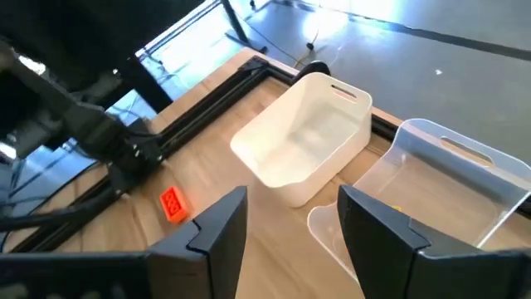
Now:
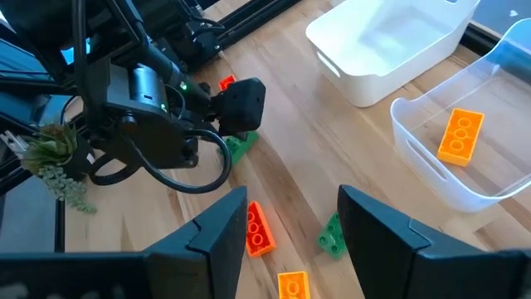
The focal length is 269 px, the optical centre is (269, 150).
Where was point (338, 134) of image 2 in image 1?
[275, 239]
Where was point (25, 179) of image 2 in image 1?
out of view
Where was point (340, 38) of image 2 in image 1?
[269, 140]
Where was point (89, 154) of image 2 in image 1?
hidden
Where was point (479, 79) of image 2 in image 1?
[394, 165]
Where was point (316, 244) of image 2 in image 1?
out of view
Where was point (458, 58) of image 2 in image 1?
[373, 146]
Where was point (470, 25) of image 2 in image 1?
[373, 116]
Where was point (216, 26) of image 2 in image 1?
[156, 137]
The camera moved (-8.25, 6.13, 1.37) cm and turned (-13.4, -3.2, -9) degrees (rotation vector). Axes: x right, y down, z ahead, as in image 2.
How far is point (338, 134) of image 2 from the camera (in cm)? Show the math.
Same point in image 1: (275, 239)
Lens distortion: small
With the camera's turn undone = (275, 239) rotated by (13.4, 3.2, 9) degrees = (281, 174)
Disparity in x = 281 - 338 = -57 px
Pixels from centre = 281 - 269 = 12 px
Depth = (focal length × move right - pixels from centre × move ahead) / disparity = (269 × (-8.25) - 12 × 1.37) / (-57) = (-2219.25 - 16.44) / (-57) = -2235.69 / (-57) = 39.2 cm
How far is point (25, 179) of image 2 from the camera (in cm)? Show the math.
Same point in image 1: out of view, so can't triangulate
Depth ≈ 58.9 cm
